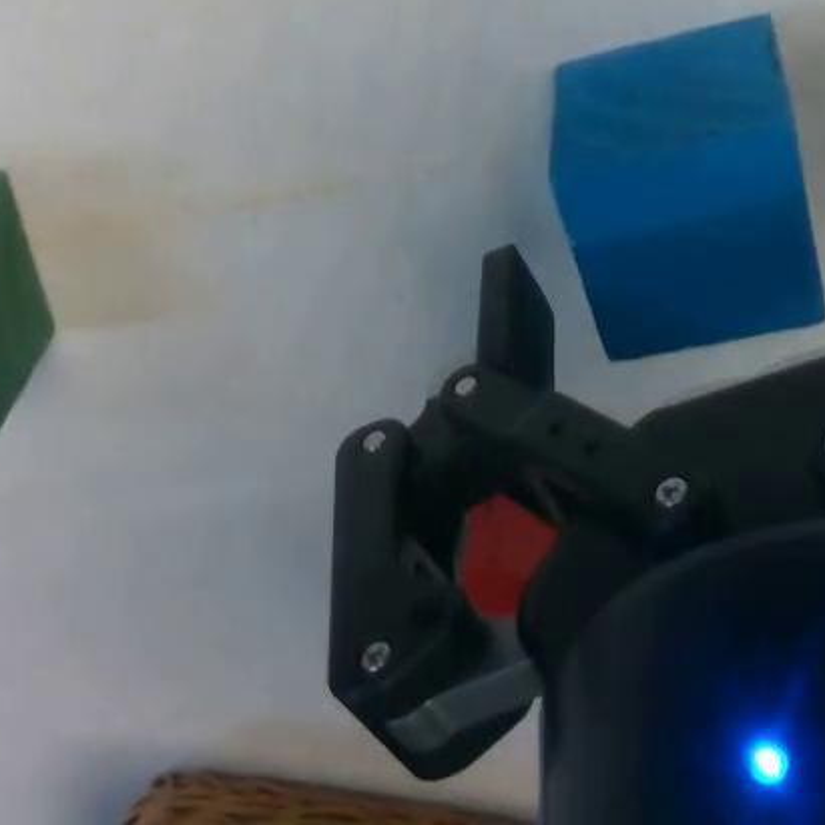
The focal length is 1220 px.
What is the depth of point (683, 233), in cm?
24.1
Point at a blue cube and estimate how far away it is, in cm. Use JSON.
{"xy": [679, 187], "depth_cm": 23.5}
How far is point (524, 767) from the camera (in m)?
0.451
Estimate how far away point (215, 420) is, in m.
0.345
